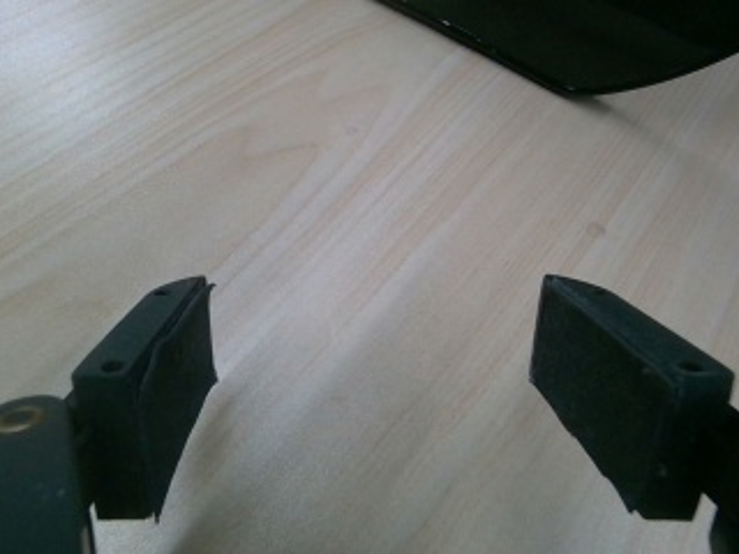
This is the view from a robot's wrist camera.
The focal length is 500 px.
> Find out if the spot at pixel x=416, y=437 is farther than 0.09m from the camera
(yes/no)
yes
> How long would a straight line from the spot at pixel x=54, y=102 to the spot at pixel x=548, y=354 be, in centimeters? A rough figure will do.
17cm
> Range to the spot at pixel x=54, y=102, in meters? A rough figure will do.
0.16m
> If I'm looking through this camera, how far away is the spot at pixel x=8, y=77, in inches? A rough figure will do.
6in
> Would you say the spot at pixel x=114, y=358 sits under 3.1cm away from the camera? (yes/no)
no
